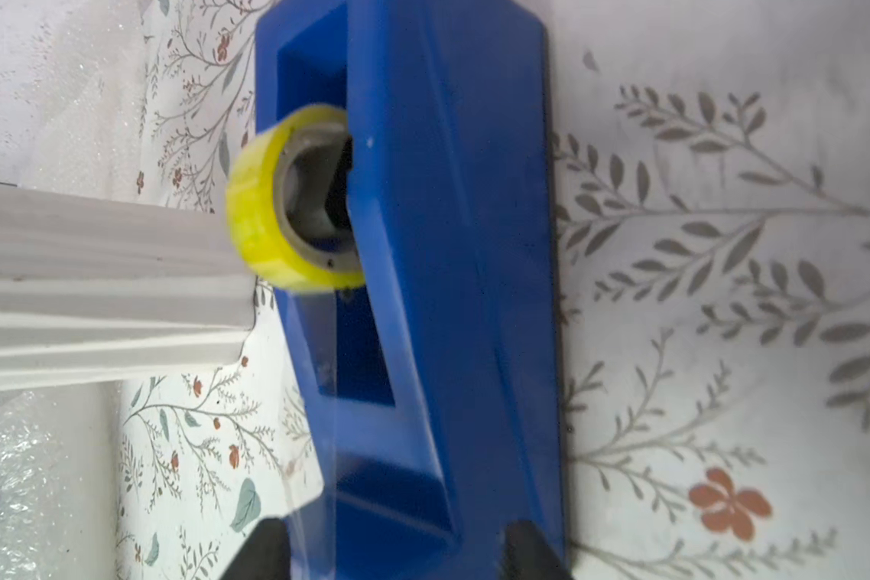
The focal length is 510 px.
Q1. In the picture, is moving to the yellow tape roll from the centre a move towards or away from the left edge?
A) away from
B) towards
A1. B) towards

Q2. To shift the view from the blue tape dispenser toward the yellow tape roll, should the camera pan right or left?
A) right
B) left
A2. B) left

